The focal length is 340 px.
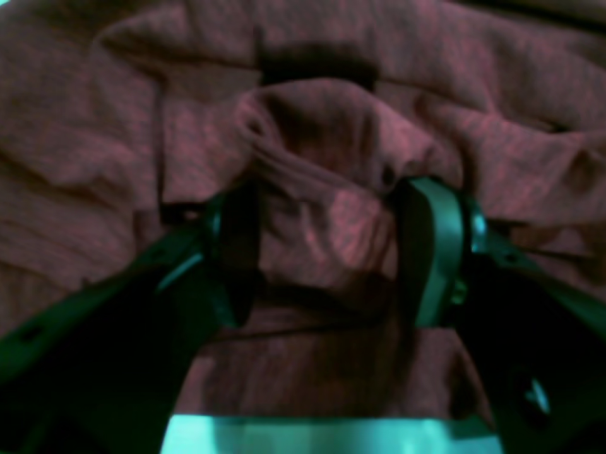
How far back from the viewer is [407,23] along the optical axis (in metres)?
0.106

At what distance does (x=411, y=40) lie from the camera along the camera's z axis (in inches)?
4.17

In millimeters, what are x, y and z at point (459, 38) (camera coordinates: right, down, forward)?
(49, -60, 104)

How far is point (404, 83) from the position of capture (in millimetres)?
106

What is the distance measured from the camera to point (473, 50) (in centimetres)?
10.2

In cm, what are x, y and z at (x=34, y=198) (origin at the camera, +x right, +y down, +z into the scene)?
(-8.7, -0.9, 12.1)

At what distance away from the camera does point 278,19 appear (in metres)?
0.109

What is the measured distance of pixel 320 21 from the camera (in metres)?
0.109

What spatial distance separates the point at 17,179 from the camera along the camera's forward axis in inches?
4.80

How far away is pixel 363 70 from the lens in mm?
106

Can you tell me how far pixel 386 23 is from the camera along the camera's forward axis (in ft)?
0.350
